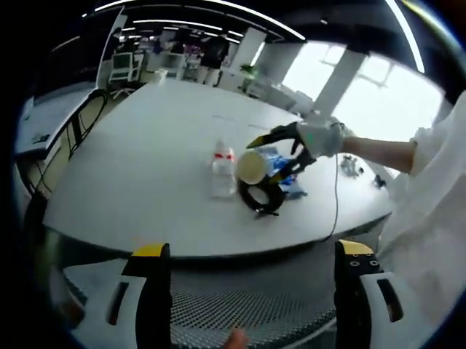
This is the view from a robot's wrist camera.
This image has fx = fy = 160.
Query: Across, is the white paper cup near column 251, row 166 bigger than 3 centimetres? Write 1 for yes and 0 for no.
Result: 1
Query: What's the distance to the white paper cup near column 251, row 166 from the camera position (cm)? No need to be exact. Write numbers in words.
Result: Thirty-four centimetres.
